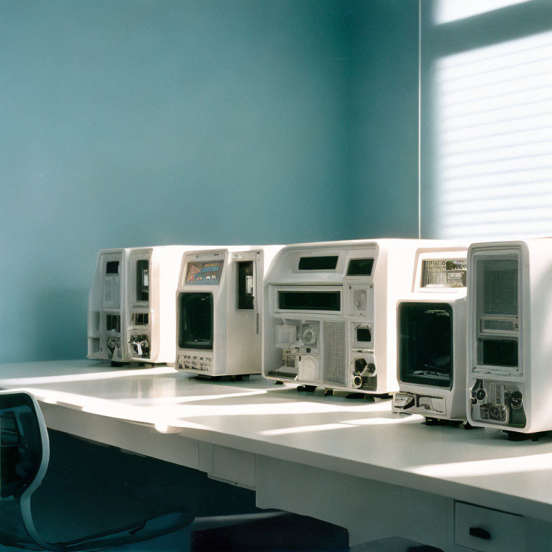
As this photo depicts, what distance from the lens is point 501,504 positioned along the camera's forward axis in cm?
145

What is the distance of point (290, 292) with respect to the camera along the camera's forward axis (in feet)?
9.71

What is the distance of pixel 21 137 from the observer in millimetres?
3883

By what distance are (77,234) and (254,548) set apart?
1872mm

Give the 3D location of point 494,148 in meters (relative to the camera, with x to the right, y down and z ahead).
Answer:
(1.26, -0.74, 4.34)

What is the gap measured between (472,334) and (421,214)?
2.71 meters

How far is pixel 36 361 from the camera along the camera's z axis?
12.9 ft

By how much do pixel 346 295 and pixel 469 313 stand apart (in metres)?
0.68

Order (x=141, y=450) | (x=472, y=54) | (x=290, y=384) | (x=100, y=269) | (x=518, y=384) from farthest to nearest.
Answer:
(x=472, y=54)
(x=100, y=269)
(x=290, y=384)
(x=141, y=450)
(x=518, y=384)

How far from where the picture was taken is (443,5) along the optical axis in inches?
182

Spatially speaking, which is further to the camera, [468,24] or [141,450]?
[468,24]

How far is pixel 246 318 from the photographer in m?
3.25

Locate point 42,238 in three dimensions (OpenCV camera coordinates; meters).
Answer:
(-1.23, -0.20, 3.95)

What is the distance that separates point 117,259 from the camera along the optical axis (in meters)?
3.70

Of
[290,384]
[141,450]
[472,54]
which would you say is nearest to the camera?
[141,450]

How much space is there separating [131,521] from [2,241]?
1675 millimetres

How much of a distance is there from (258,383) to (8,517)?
1.26 m

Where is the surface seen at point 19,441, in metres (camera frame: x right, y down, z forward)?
(-0.77, 0.50, 2.26)

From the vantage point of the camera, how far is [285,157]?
195 inches

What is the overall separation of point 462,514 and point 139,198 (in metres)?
3.06

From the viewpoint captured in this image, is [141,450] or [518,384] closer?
[518,384]

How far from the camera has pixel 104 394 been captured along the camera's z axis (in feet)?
9.29
